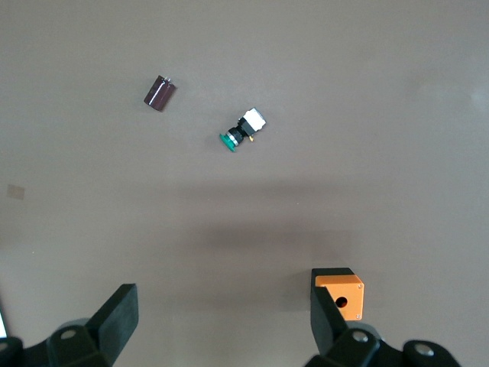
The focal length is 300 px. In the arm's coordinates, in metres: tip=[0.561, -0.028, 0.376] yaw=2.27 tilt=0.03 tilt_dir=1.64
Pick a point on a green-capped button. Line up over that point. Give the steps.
Green-capped button: at (243, 131)
Going straight down, the gripper lands at: (233, 190)
Offset right in the picture: about 0.018 m
Offset up in the picture: about 0.105 m
Picture right, in the arm's axes = (cos(yaw), sin(yaw)) = (cos(2.27), sin(2.27)) = (-0.644, 0.765)
Picture up, in the arm's axes = (-sin(yaw), cos(yaw)) = (-0.765, -0.644)
Move = offset right * picture right + offset up * picture up = 0.018 * (-0.644, 0.765) + 0.105 * (-0.765, -0.644) = (-0.092, -0.054) m
New position = tip + move = (0.561, -0.028) + (-0.092, -0.054) = (0.469, -0.082) m
Length of the move = sqrt((-0.092)^2 + (-0.054)^2) = 0.107 m
Lined up already (within 0.02 m)? 0.107 >= 0.02, so no
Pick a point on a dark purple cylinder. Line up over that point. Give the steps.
Dark purple cylinder: at (160, 93)
Going straight down, the gripper lands at: (233, 190)
Offset right in the picture: about -0.119 m
Offset up in the picture: about 0.167 m
Picture right, in the arm's axes = (cos(yaw), sin(yaw)) = (cos(2.27), sin(2.27)) = (-0.644, 0.765)
Picture up, in the arm's axes = (-sin(yaw), cos(yaw)) = (-0.765, -0.644)
Move = offset right * picture right + offset up * picture up = -0.119 * (-0.644, 0.765) + 0.167 * (-0.765, -0.644) = (-0.051, -0.199) m
New position = tip + move = (0.561, -0.028) + (-0.051, -0.199) = (0.510, -0.227) m
Length of the move = sqrt((-0.051)^2 + (-0.199)^2) = 0.205 m
Lined up already (within 0.02 m)? 0.205 >= 0.02, so no
